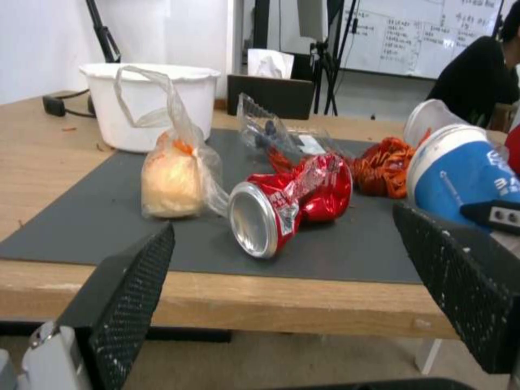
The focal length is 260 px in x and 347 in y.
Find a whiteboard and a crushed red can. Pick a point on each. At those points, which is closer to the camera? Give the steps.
Whiteboard: at (405, 37), depth ~ 234.9 cm
Crushed red can: at (270, 205), depth ~ 21.5 cm
Depths: 21.5 < 234.9
Closer: crushed red can
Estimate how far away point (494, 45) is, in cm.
149.2
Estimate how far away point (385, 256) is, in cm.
26.0
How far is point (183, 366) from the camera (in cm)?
107.1
